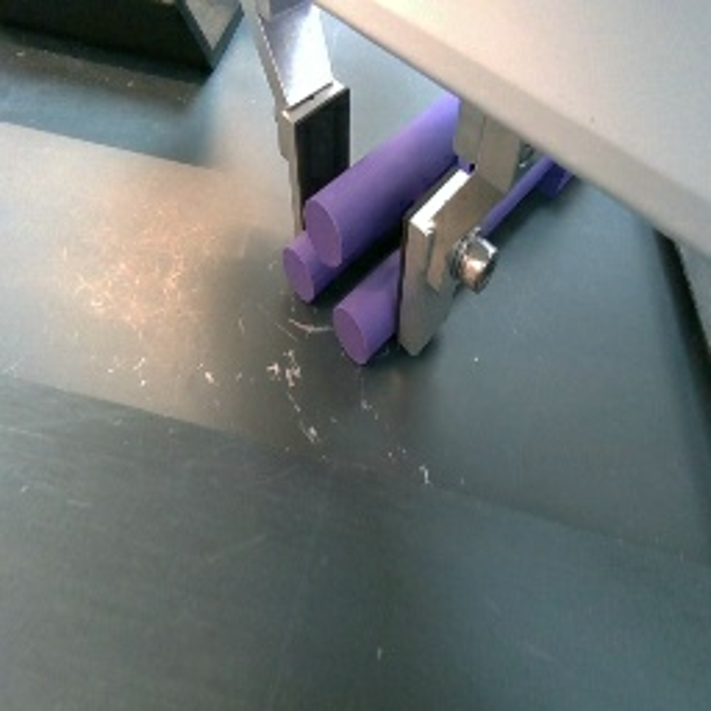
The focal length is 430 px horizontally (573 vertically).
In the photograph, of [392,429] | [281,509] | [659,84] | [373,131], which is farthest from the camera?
[373,131]

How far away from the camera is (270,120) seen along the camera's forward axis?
0.20 metres

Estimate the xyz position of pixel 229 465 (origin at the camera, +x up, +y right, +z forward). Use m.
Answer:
(-0.018, -0.026, 0.097)

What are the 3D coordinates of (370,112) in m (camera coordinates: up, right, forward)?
(0.086, 0.011, 0.204)

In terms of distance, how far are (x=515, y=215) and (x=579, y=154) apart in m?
0.12

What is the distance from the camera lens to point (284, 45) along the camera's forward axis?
0.403ft

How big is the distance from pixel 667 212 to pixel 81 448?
10.9 centimetres

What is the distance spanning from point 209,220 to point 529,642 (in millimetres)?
144

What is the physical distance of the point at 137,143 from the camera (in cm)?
18.1

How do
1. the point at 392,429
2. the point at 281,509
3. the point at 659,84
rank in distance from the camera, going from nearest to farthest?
the point at 659,84 → the point at 281,509 → the point at 392,429

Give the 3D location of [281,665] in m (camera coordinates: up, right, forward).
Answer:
(-0.030, -0.008, 0.055)

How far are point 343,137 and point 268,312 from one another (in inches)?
1.95

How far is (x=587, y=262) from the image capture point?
0.554 feet

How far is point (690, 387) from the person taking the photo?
0.14m

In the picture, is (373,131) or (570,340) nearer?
(570,340)

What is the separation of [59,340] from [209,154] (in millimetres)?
82

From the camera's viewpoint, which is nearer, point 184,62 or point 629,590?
point 629,590

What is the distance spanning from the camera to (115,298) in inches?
5.65

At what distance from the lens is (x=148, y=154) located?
0.583 ft

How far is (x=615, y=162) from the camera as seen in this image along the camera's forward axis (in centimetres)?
6.4

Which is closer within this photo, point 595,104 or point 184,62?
point 595,104

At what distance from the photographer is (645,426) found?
13.7 cm

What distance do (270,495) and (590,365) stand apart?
4.54 inches
